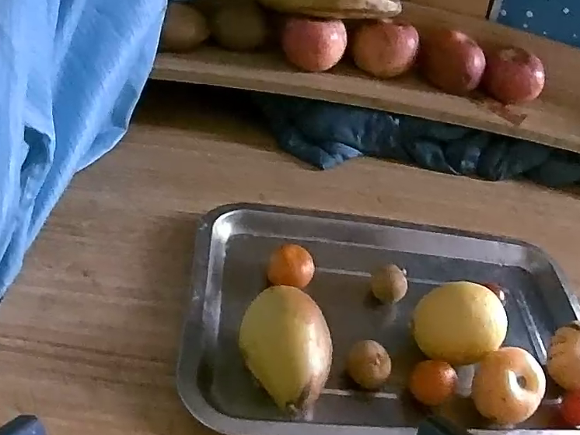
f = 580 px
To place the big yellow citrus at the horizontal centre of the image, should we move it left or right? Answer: left
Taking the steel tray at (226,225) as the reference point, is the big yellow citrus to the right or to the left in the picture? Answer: right
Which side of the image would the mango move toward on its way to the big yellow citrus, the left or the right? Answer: right
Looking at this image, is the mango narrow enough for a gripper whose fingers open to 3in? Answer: yes
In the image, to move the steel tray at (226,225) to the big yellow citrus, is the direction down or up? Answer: down
